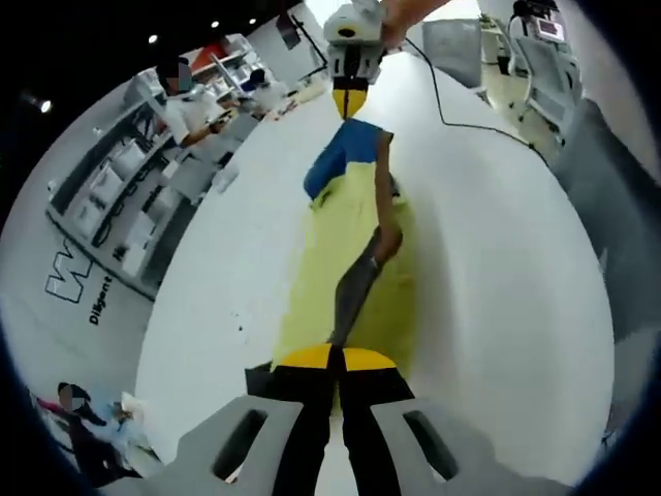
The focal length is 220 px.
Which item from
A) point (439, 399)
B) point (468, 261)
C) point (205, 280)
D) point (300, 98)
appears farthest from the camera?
point (300, 98)

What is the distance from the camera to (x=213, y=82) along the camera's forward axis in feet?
7.250

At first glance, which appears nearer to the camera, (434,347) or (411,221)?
(434,347)

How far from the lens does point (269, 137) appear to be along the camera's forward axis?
950 millimetres

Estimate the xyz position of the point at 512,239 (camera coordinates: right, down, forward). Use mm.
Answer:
(240, -12, 225)

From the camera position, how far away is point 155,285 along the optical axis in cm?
167.3

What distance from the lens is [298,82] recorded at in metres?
1.488

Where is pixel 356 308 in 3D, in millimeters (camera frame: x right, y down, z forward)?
(13, 37, 130)

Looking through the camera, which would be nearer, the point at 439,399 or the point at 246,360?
the point at 439,399

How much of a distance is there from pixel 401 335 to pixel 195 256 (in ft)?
2.142

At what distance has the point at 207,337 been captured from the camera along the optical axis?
1.259 ft

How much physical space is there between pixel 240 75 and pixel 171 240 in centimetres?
306.7

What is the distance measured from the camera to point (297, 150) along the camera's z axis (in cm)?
66.7

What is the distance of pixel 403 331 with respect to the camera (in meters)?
0.236

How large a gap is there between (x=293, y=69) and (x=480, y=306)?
545.7cm

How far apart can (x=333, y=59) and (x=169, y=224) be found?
2375 millimetres

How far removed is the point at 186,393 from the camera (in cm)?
32.2

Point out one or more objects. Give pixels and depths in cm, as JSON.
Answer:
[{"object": "garment", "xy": [363, 265], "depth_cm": 14.2}, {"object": "white table", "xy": [497, 258], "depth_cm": 22.6}]
